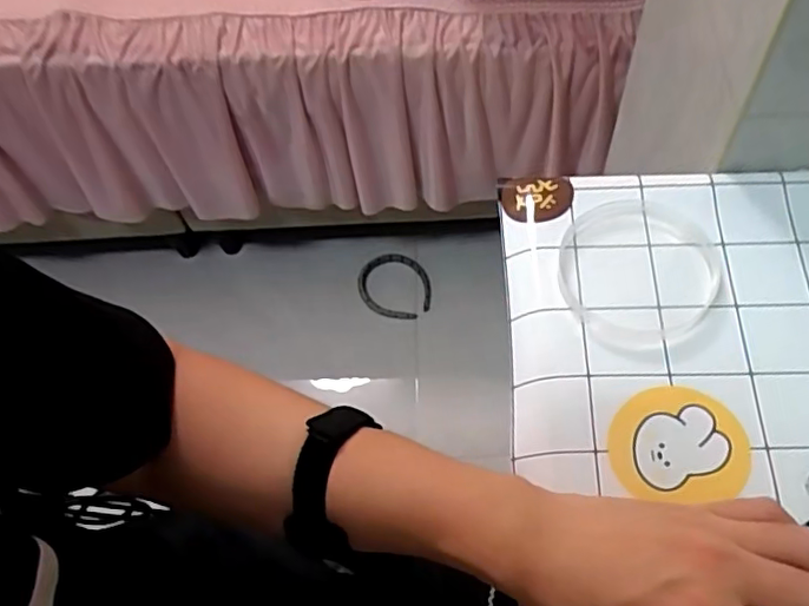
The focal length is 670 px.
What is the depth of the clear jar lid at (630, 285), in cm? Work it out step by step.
Edges: (557, 276), (722, 276)
True span ≈ 10.6 cm
Apparent span = 722 - 557 = 165 px
Distance = focal length * true span / apparent span = 670 * 10.6 / 165 = 43.0 cm
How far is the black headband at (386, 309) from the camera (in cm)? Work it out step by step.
Edges: (357, 288), (432, 288)
True span ≈ 14.5 cm
Apparent span = 432 - 357 = 75 px
Distance = focal length * true span / apparent span = 670 * 14.5 / 75 = 129.5 cm
